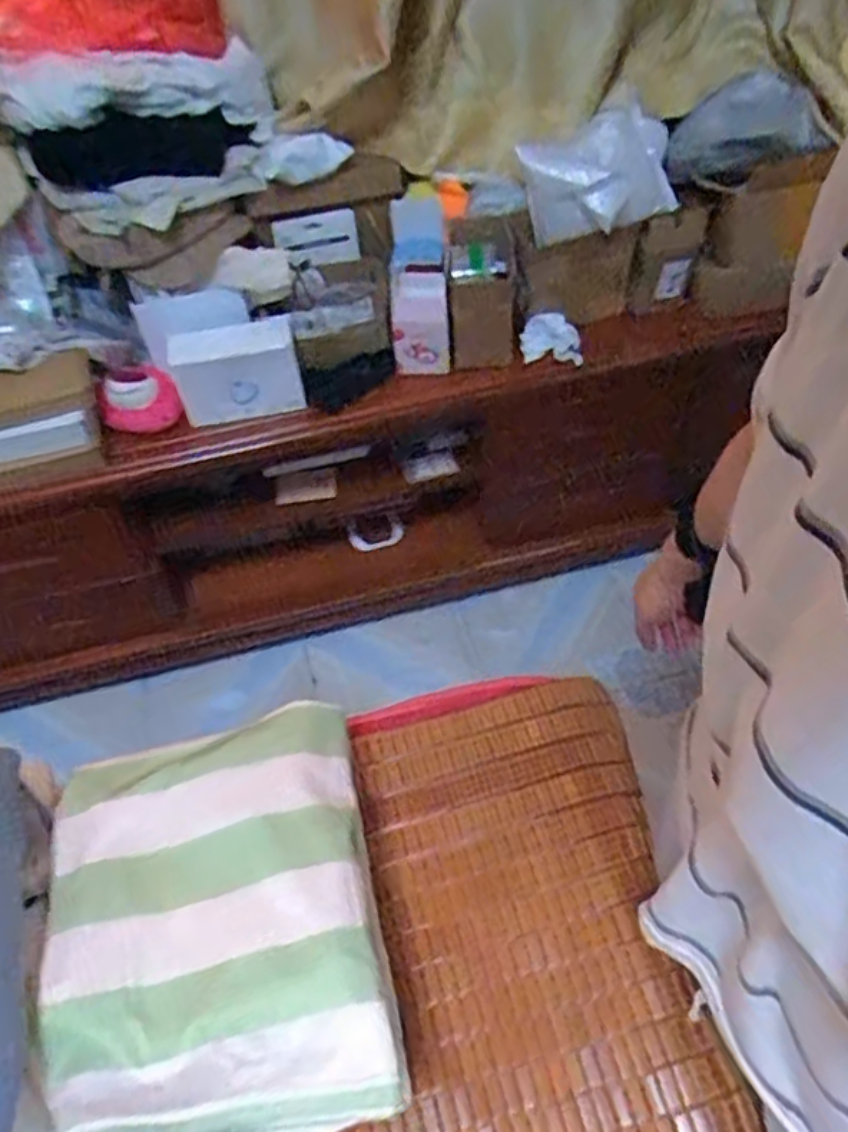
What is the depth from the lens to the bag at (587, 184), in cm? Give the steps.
Edges: (519, 168), (668, 135)
True size across the view ≈ 19.3 cm
Size in pixels = sqrt((668 - 519)^2 + (168 - 135)^2) = 153 px
Focal length ≈ 820 px
Distance = focal length * true size / size in pixels = 820 * 19.3 / 153 = 103.4 cm
